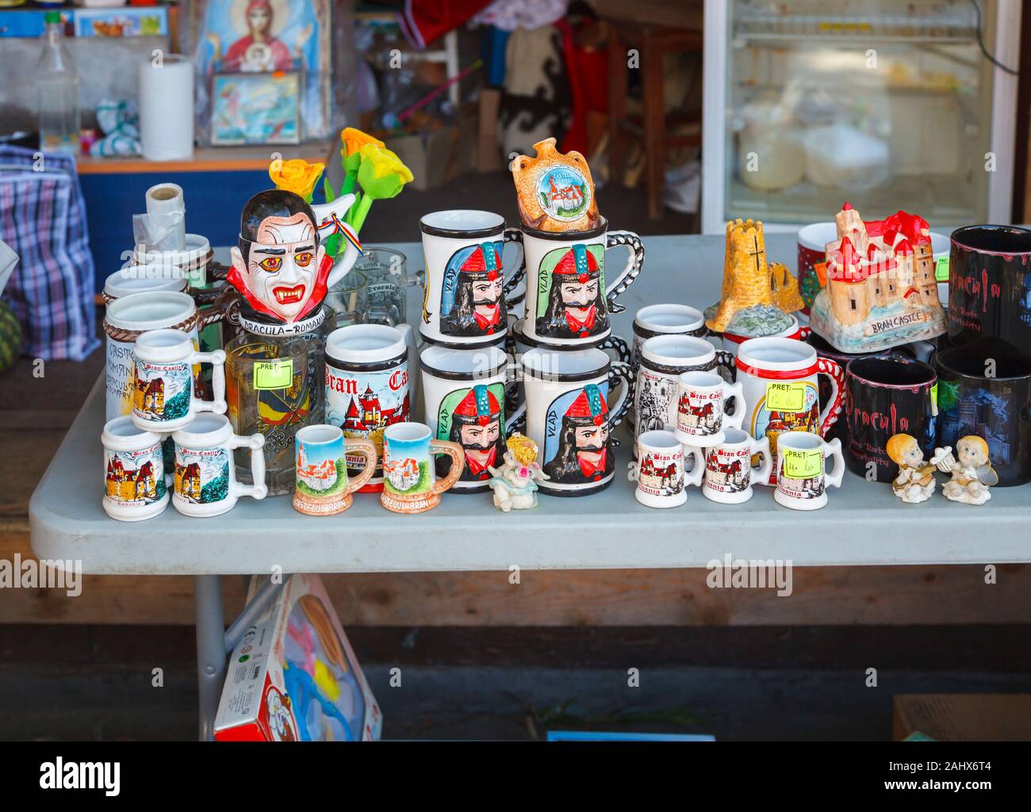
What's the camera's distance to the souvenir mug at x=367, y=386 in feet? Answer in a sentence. The souvenir mug at x=367, y=386 appears at a camera distance of 5.8 ft.
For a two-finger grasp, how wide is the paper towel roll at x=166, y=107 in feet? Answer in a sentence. For the paper towel roll at x=166, y=107, the width is 0.3 ft.
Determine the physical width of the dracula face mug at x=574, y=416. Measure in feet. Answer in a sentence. The physical width of the dracula face mug at x=574, y=416 comes out to 0.3 ft.
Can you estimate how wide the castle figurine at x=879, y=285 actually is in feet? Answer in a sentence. The real width of the castle figurine at x=879, y=285 is roughly 0.5 ft.
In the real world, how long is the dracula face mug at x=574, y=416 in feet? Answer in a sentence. The span of the dracula face mug at x=574, y=416 along its longest direction is 0.4 ft.
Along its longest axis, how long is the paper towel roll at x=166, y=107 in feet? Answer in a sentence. The length of the paper towel roll at x=166, y=107 is about 0.6 ft.
